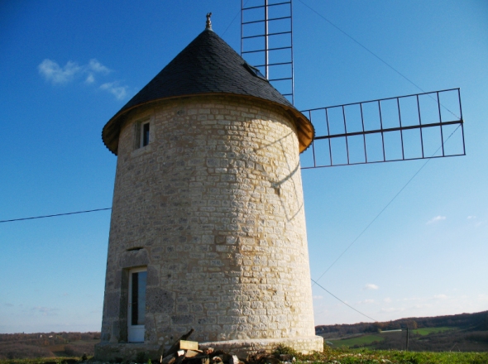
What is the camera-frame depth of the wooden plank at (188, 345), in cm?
737.9
